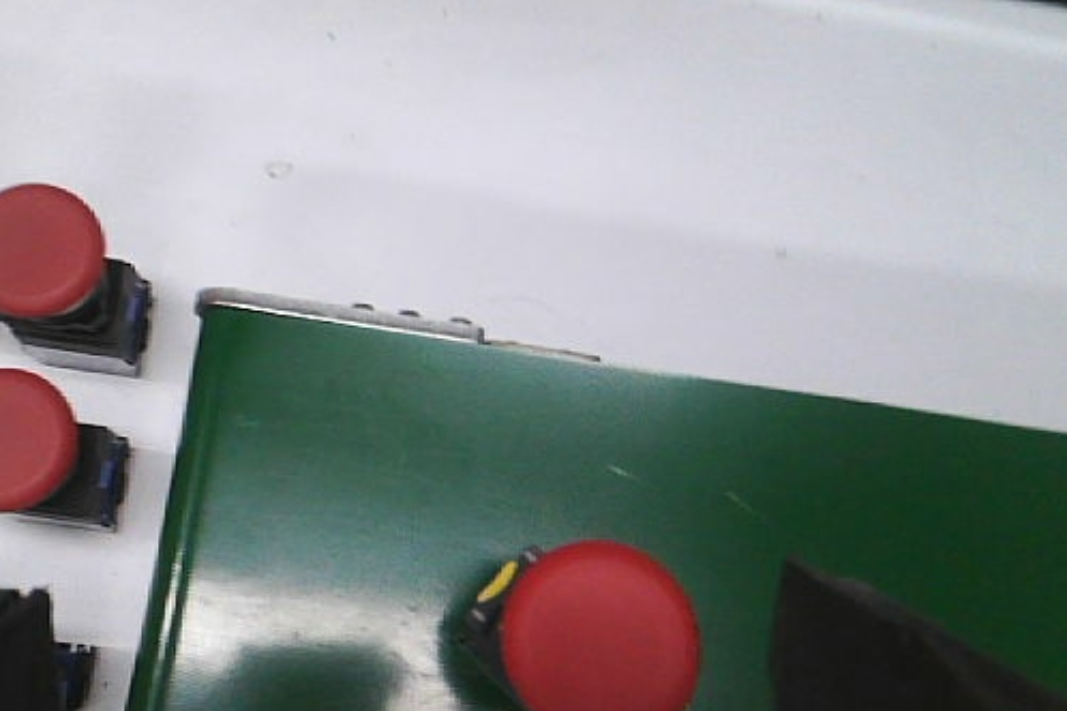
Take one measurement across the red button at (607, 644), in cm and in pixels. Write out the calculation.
Actual span ≈ 3.5 cm
Endpoints: (502, 644), (699, 644)
Span in pixels = 699 - 502 = 197 px
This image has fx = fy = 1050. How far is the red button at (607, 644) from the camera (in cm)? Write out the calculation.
Distance = focal length · actual span / span in pixels = 1050 · 3.5 / 197 = 18.7 cm
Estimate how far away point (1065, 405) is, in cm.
36.2
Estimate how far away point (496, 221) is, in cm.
36.9
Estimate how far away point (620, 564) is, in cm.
19.1
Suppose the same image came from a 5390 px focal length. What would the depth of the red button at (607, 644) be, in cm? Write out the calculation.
Distance = focal length · actual span / span in pixels = 5390 · 3.5 / 197 = 95.8 cm
